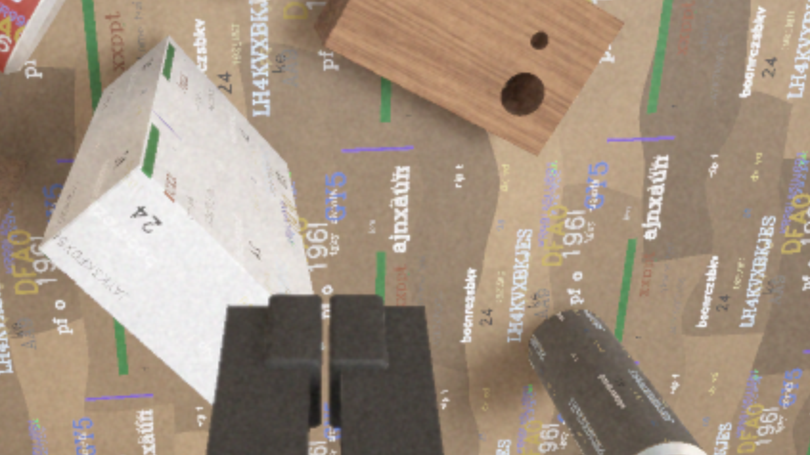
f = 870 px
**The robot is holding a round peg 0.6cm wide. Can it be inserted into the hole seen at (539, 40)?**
yep

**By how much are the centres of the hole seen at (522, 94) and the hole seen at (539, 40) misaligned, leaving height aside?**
approximately 2.8cm

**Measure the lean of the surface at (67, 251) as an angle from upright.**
approximately 90 deg

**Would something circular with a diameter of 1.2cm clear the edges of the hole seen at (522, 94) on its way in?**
yep

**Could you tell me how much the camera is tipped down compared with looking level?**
approximately 62 deg

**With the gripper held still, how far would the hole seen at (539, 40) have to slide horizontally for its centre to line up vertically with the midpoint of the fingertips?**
approximately 14.2cm

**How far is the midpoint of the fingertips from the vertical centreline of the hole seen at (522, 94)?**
approximately 14.4cm

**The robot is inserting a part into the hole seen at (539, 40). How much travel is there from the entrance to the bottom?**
approximately 1.3cm

